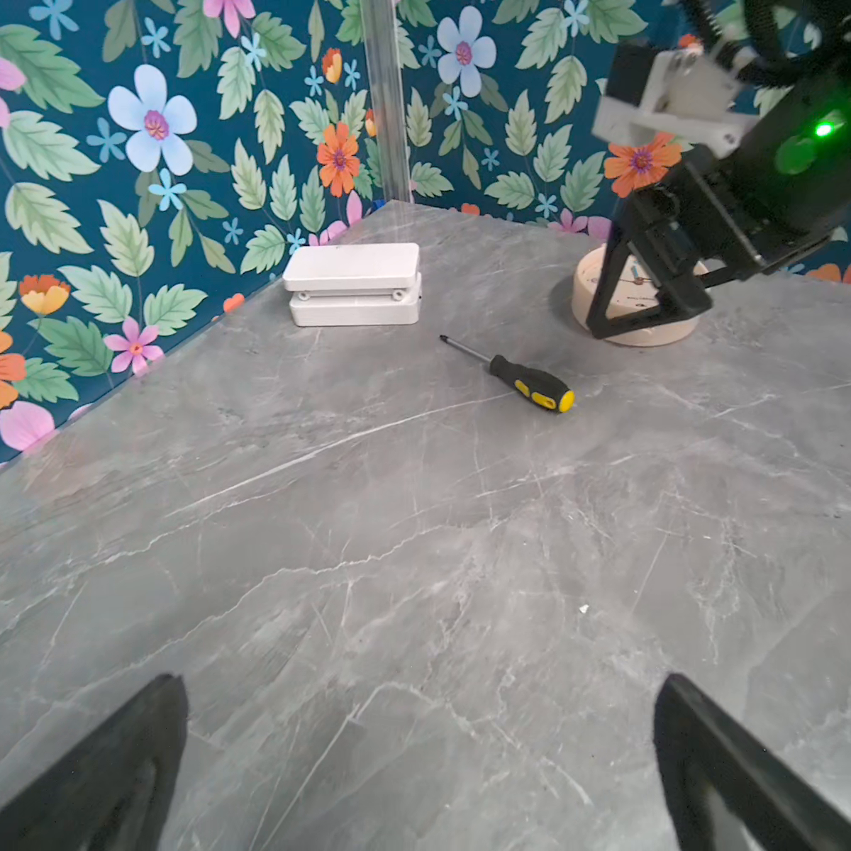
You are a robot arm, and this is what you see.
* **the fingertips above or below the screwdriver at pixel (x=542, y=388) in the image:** below
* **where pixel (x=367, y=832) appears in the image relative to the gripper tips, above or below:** below
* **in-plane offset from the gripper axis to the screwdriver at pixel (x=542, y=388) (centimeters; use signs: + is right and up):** 10.7, -6.6
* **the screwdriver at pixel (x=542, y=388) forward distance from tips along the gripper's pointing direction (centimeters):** 31.8
